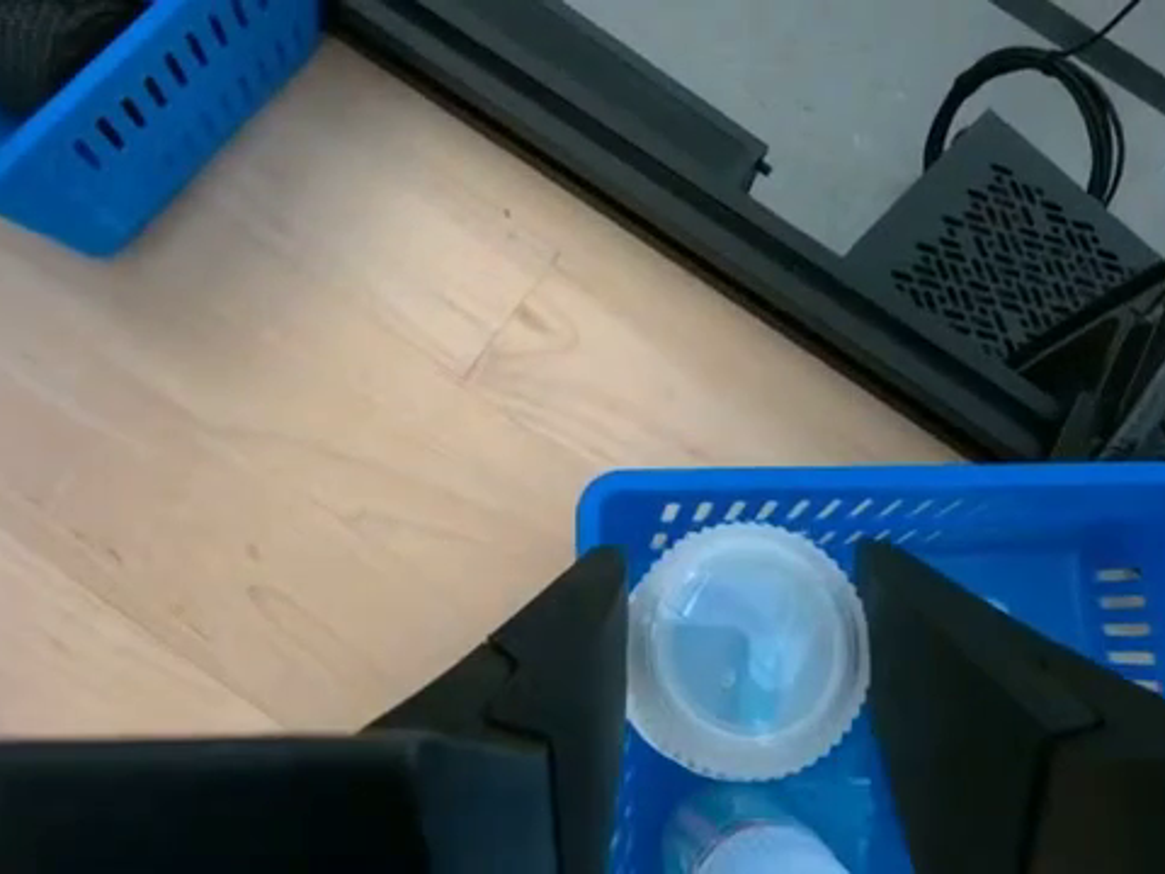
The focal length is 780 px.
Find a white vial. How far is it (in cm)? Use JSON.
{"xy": [746, 649], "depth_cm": 9.9}
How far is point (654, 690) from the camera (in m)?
0.10
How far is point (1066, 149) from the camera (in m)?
1.19
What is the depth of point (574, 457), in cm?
22.0
